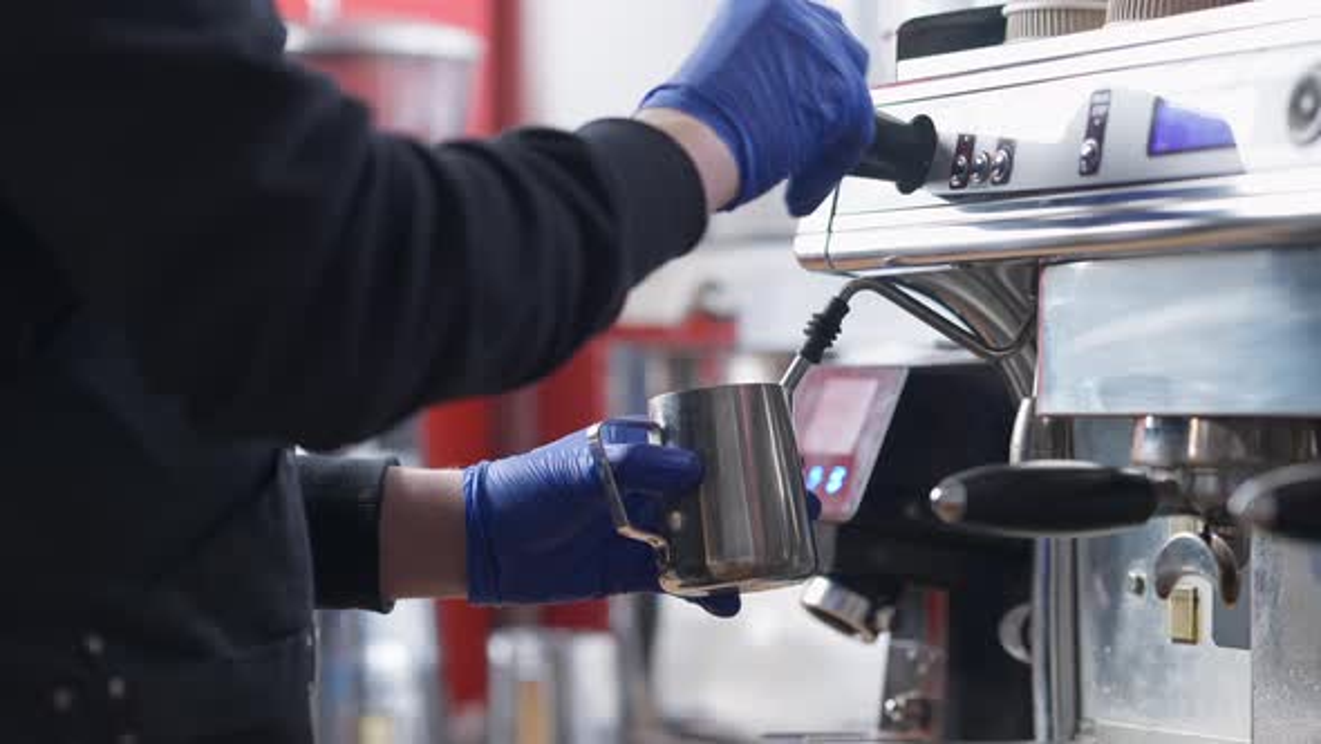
[request] Before the grasp: does the blue nitrile glove seen at (572, 523) fit within a 0.06 m grip aperture?
1: No
2: Yes
[reply] 1
[request] Please, the length of the portafilter handle seen at (1048, 498)?
1: 0.08 m
2: 0.04 m
3: 0.11 m
4: 0.06 m
[reply] 3
[request] the portafilter handle seen at (1048, 498) how wide
1: 0.04 m
2: 0.10 m
3: 0.02 m
4: 0.06 m
[reply] 1
[request] In this image, is the stainless steel milk pitcher seen at (731, 491) narrower than 0.13 m?
1: Yes
2: No
[reply] 1
[request] Tell me how wide the steam wand seen at (905, 303) is. [meters]
[reply] 0.01 m.
[request] Determine the length of the pitcher handle seen at (614, 485).
1: 0.16 m
2: 0.02 m
3: 0.08 m
4: 0.04 m
[reply] 3
[request] How far apart are the blue nitrile glove seen at (572, 523) and the black sleeve seen at (345, 529) in real space, point to point?
1: 0.13 m
2: 0.27 m
3: 0.58 m
4: 1.24 m
[reply] 1
